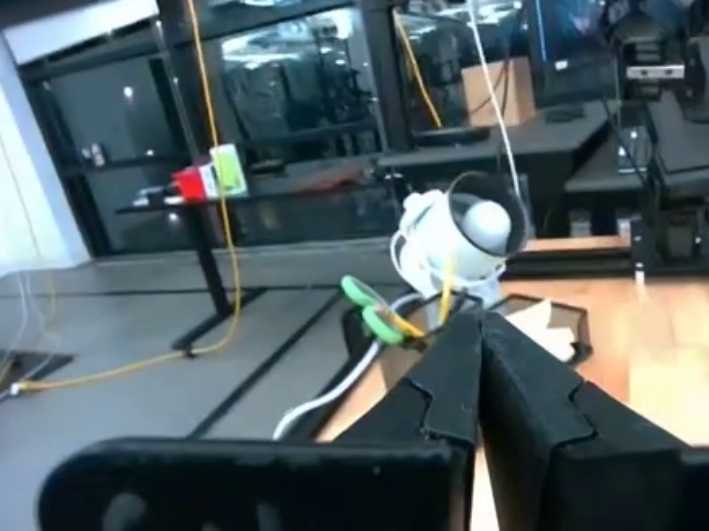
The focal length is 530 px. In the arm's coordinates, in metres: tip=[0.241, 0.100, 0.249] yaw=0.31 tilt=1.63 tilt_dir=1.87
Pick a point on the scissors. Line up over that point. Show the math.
Scissors: at (387, 327)
Going straight down, the gripper lands: below the picture
Error right in the picture ≈ -0.065 m
Error up in the picture ≈ 0.293 m
Picture right, in the arm's axes = (cos(yaw), sin(yaw)) = (cos(0.31), sin(0.31)) = (0.952, 0.305)
Picture up, in the arm's axes = (-sin(yaw), cos(yaw)) = (-0.305, 0.952)
Move = error right × picture right + error up × picture up = -0.065 × (0.952, 0.305) + 0.293 × (-0.305, 0.952) = (-0.151, 0.259) m
New position = tip + move = (0.241, 0.100) + (-0.151, 0.259) = (0.090, 0.359) m
Length of the move = √((-0.151)² + 0.259²) = 0.300 m
Lined up before moving (within 0.02 m)? 0.300 ≥ 0.02, so no
